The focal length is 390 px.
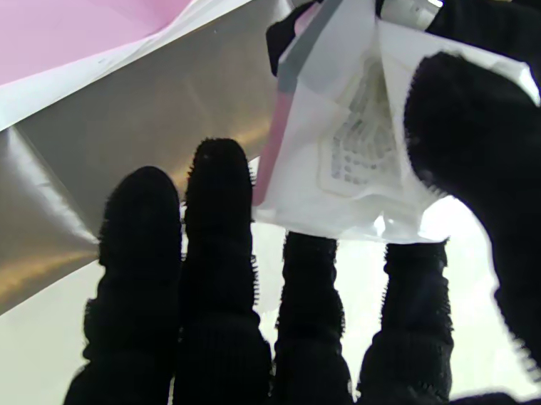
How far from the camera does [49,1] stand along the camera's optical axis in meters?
0.222

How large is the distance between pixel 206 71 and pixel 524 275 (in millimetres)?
515

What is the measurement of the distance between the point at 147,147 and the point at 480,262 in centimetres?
59.0

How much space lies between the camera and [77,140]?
477mm

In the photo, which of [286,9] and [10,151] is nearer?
[10,151]

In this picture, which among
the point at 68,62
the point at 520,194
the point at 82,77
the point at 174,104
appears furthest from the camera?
the point at 174,104

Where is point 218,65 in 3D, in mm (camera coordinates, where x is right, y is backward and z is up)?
(-69, -527, 186)

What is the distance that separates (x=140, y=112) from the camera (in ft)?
1.631

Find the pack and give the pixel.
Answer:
[348, 173]

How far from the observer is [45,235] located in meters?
0.465

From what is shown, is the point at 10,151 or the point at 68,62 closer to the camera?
the point at 68,62

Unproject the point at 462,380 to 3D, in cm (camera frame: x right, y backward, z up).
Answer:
(34.0, -67.3, -31.5)

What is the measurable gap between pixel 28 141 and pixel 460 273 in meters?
0.679

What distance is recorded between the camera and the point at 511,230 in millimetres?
61

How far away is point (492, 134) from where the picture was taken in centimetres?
6.4

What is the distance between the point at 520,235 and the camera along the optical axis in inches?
2.35

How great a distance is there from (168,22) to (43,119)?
0.302 m

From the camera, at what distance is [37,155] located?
0.464 meters
